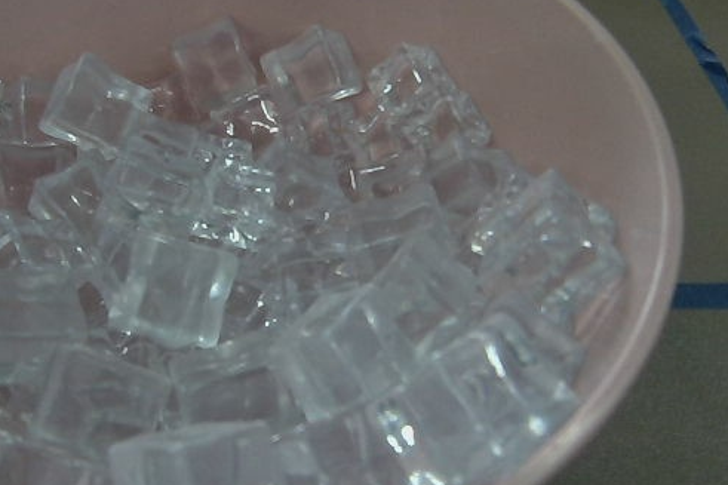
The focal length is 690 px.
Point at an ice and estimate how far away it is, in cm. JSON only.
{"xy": [92, 107], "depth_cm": 20.4}
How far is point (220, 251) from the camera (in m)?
0.188
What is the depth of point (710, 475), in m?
0.200
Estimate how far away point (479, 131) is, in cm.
20.1
